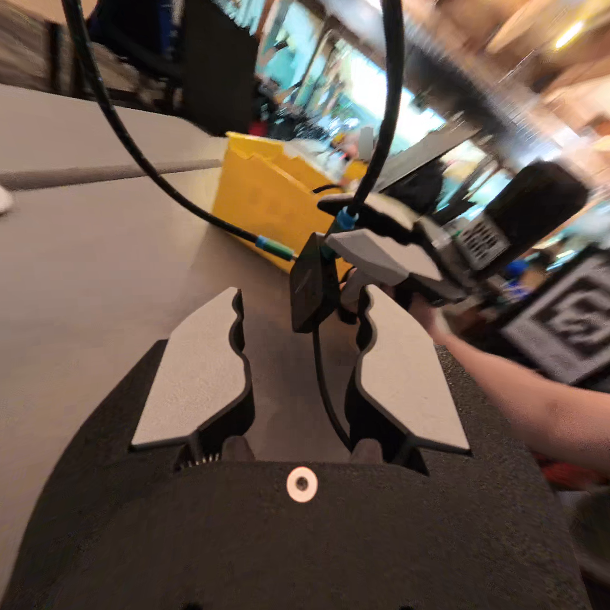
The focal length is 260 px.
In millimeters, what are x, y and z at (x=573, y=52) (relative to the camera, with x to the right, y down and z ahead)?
(3803, -3578, 3623)

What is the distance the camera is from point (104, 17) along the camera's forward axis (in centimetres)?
182.6

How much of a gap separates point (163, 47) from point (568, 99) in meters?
6.060

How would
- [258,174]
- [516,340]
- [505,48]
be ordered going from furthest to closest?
[505,48]
[516,340]
[258,174]

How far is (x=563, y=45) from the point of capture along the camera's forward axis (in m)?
3.519

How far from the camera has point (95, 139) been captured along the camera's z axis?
321 mm

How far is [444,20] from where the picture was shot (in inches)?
161.94

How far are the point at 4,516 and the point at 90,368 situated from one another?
0.212 feet

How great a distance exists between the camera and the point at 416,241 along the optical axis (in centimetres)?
20.8

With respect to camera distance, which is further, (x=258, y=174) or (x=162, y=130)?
(x=162, y=130)

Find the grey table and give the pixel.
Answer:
(82, 264)

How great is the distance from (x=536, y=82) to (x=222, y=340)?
6.850 m

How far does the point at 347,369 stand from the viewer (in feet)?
0.878

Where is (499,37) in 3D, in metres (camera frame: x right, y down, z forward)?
(2.914, -4.006, 3.826)

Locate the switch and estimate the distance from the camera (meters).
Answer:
(310, 290), 0.156 meters

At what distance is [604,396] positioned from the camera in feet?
1.020

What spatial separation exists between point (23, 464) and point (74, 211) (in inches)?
7.94

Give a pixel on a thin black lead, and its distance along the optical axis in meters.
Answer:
(321, 379), 0.188 meters

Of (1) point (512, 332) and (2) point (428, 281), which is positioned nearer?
(2) point (428, 281)

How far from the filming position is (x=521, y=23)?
3390mm

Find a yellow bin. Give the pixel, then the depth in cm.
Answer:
(264, 198), 29.4 cm
